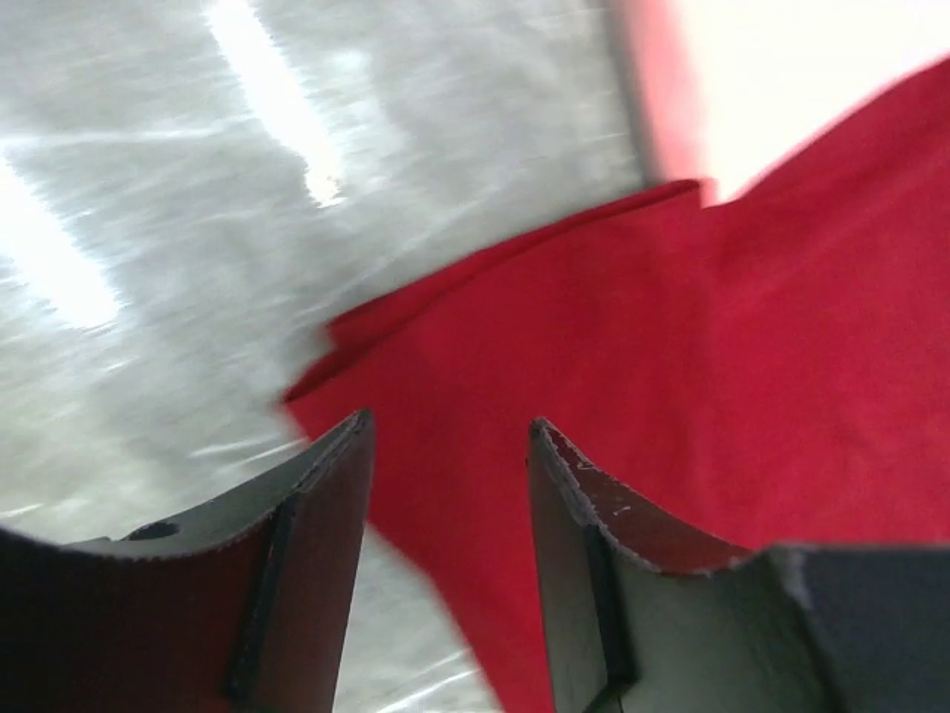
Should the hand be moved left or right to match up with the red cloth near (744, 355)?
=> right
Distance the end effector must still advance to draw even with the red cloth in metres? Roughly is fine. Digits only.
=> 0.09
